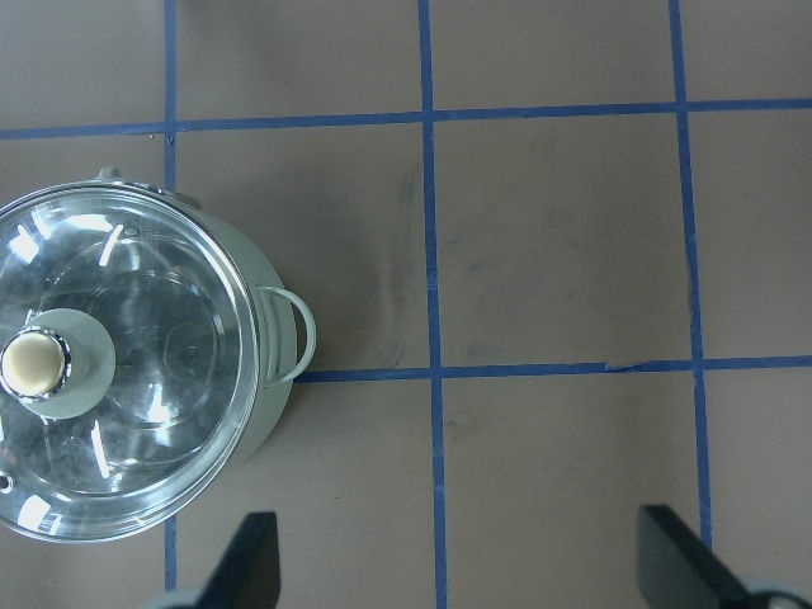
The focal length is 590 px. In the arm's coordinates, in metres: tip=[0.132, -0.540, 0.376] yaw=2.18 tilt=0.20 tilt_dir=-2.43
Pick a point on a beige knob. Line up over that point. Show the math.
Beige knob: pixel (32, 368)
Spot straight below the gripper: (433, 412)
Offset right in the picture ≈ -0.231 m
Offset up in the picture ≈ 0.043 m
Picture right, in the arm's axes = (cos(yaw), sin(yaw)) = (cos(2.18), sin(2.18)) = (-0.572, 0.820)
Picture up, in the arm's axes = (-sin(yaw), cos(yaw)) = (-0.820, -0.572)
Move = offset right * picture right + offset up * picture up = -0.231 * (-0.572, 0.820) + 0.043 * (-0.820, -0.572) = (0.097, -0.214) m
New position = tip + move = (0.132, -0.540) + (0.097, -0.214) = (0.229, -0.754) m
Length of the move = sqrt(0.097^2 + (-0.214)^2) = 0.235 m
Lined up before the move (within 0.02 m)? 0.235 >= 0.02, so no
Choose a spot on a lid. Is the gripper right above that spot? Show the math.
Lid: pixel (131, 352)
Spot straight below the gripper: (433, 412)
Offset right in the picture ≈ -0.238 m
Offset up in the picture ≈ 0.056 m
Picture right, in the arm's axes = (cos(yaw), sin(yaw)) = (cos(2.18), sin(2.18)) = (-0.572, 0.820)
Picture up, in the arm's axes = (-sin(yaw), cos(yaw)) = (-0.820, -0.572)
Move = offset right * picture right + offset up * picture up = -0.238 * (-0.572, 0.820) + 0.056 * (-0.820, -0.572) = (0.090, -0.227) m
New position = tip + move = (0.132, -0.540) + (0.090, -0.227) = (0.222, -0.767) m
Length of the move = sqrt(0.090^2 + (-0.227)^2) = 0.244 m
Lined up (within 0.02 m)? 0.244 >= 0.02, so no
